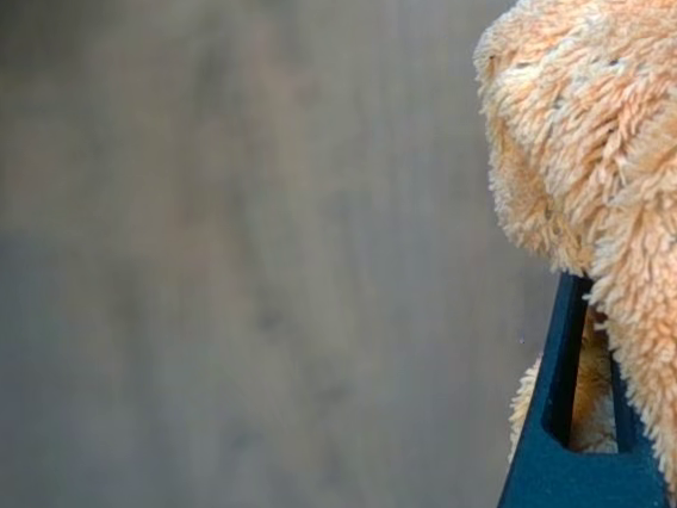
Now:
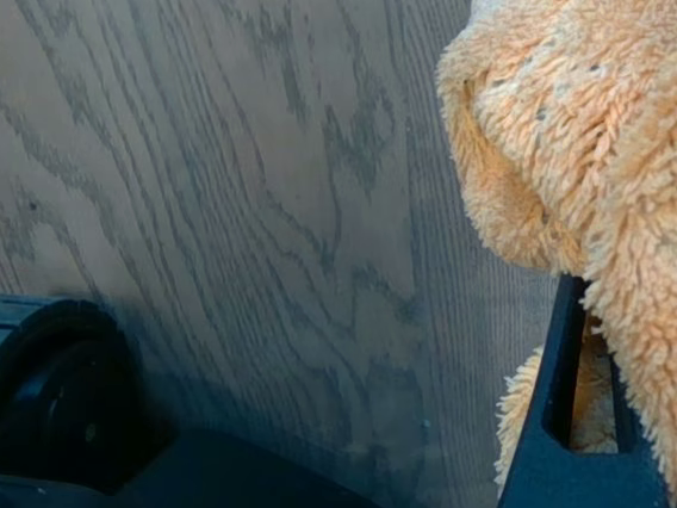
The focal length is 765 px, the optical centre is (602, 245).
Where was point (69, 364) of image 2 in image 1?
out of view
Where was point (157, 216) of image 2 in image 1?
out of view
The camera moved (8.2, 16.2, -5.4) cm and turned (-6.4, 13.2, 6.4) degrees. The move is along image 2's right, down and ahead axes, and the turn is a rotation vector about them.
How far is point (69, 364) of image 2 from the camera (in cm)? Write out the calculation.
Same point in image 1: out of view, so can't triangulate
Depth by eye ≈ 42.7 cm
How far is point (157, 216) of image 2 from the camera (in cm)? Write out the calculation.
Same point in image 1: out of view, so can't triangulate
Depth by eye ≈ 45.0 cm
